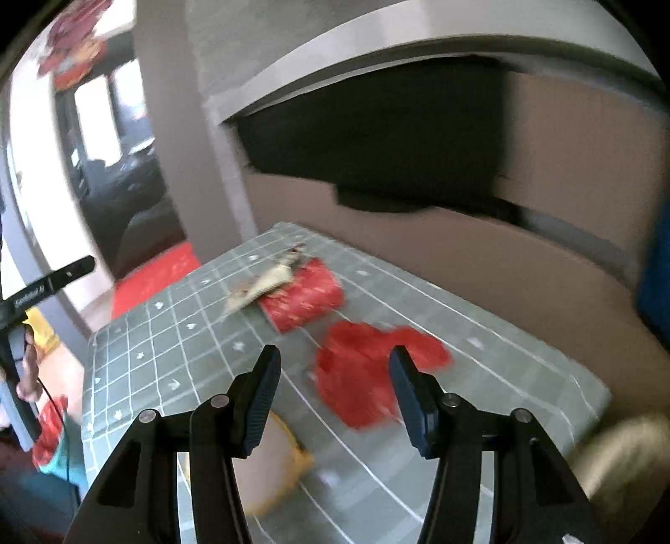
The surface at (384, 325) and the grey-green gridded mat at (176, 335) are 28.4 cm apart.
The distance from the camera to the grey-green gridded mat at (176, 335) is 31.2 cm.
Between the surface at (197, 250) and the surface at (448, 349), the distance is 84.3 cm.
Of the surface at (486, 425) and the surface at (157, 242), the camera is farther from the surface at (157, 242).
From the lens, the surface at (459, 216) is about 25.1 cm away.
